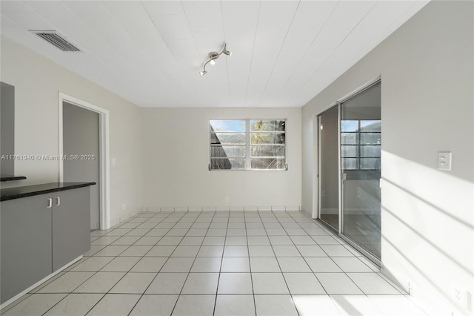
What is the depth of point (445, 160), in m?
1.624
